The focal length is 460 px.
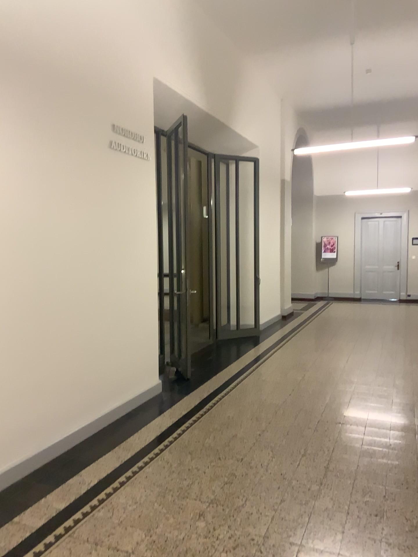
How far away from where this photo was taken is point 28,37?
10.7 ft

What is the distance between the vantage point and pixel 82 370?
153 inches

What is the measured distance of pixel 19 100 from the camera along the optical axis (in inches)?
125

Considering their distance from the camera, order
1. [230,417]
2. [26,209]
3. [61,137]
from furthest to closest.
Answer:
[230,417] > [61,137] > [26,209]

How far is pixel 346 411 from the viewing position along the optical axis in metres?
4.41

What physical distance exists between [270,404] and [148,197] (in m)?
2.44

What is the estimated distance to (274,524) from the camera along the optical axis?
2.67 metres

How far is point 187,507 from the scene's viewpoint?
2.85m

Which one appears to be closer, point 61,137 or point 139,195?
point 61,137

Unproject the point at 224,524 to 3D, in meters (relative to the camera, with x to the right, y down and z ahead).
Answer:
(0.09, 1.45, 2.67)

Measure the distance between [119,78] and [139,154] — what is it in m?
0.72

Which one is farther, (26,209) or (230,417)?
(230,417)

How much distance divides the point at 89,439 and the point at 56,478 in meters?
0.68

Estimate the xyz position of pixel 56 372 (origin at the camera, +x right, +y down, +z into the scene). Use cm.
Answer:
(-117, 77, 359)

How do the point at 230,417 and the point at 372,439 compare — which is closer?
the point at 372,439

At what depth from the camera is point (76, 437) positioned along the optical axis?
3832 millimetres

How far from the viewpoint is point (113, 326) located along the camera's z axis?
14.1 ft

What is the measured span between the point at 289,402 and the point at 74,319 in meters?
2.30

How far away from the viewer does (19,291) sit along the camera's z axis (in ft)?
10.5

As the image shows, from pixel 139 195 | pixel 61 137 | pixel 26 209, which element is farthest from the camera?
pixel 139 195

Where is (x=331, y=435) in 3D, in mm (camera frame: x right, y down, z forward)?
(1031, 1368, 3891)

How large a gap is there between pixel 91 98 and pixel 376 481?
12.1 ft

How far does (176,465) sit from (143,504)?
54cm
